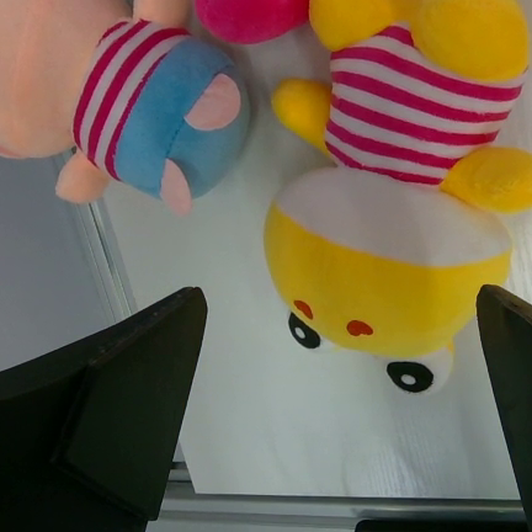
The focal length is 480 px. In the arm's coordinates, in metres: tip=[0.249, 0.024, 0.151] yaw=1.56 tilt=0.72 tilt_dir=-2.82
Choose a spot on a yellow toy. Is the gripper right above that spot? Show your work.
Yellow toy: pixel (386, 241)
Going straight down, the gripper lands at: (376, 258)
Error right in the image ≈ 0.003 m
Error up in the image ≈ 0.007 m
Image right, in the arm's axes = (cos(yaw), sin(yaw)) = (cos(1.56), sin(1.56)) = (0.011, 1.000)
Image up, in the arm's axes = (-sin(yaw), cos(yaw)) = (-1.000, 0.011)
Move = error right * image right + error up * image up = 0.003 * (0.011, 1.000) + 0.007 * (-1.000, 0.011) = (-0.007, 0.003) m
Goal = tip + move = (0.249, 0.024) + (-0.007, 0.003) = (0.242, 0.027) m
Distance to move = sqrt((-0.007)^2 + 0.003^2) = 0.008 m
Lined up (within 0.02 m)? 0.008 < 0.02, so yes
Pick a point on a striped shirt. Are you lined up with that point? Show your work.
Striped shirt: pixel (408, 118)
Going straight down, the gripper lands at: (376, 258)
Error right in the image ≈ 0.009 m
Error up in the image ≈ 0.057 m
Image right, in the arm's axes = (cos(yaw), sin(yaw)) = (cos(1.56), sin(1.56)) = (0.011, 1.000)
Image up, in the arm's axes = (-sin(yaw), cos(yaw)) = (-1.000, 0.011)
Move = error right * image right + error up * image up = 0.009 * (0.011, 1.000) + 0.057 * (-1.000, 0.011) = (-0.057, 0.010) m
Goal = tip + move = (0.249, 0.024) + (-0.057, 0.010) = (0.192, 0.034) m
Distance to move = sqrt((-0.057)^2 + 0.010^2) = 0.058 m
Lined up (within 0.02 m)? 0.058 >= 0.02, so no
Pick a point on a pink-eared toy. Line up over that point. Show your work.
Pink-eared toy: pixel (54, 69)
Going straight down, the gripper lands at: (376, 258)
Error right in the image ≈ -0.156 m
Error up in the image ≈ 0.082 m
Image right, in the arm's axes = (cos(yaw), sin(yaw)) = (cos(1.56), sin(1.56)) = (0.011, 1.000)
Image up, in the arm's axes = (-sin(yaw), cos(yaw)) = (-1.000, 0.011)
Move = error right * image right + error up * image up = -0.156 * (0.011, 1.000) + 0.082 * (-1.000, 0.011) = (-0.084, -0.155) m
Goal = tip + move = (0.249, 0.024) + (-0.084, -0.155) = (0.165, -0.131) m
Distance to move = sqrt((-0.084)^2 + (-0.155)^2) = 0.176 m
Already lined up (within 0.02 m)? 0.176 >= 0.02, so no
